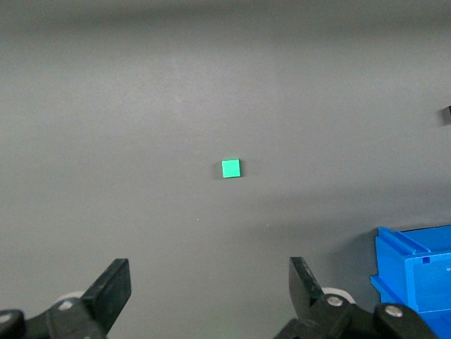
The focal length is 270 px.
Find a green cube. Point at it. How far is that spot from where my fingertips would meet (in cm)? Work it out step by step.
Where the fingertips would meet: at (210, 276), depth ~ 16.4 cm
Green cube: at (230, 165), depth ~ 58.1 cm
Forward = object depth - fingertip depth = 58.1 - 16.4 = 41.7 cm
Right of the fingertips ~ 1.7 cm
Down from the fingertips ~ -7.7 cm
Total distance = sqrt(forward**2 + right**2 + down**2) = sqrt(41.7**2 + 1.7**2 + (-7.7)**2) = 42.4 cm
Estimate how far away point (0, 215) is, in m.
0.631
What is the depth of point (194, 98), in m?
0.585
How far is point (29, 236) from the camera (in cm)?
63.7
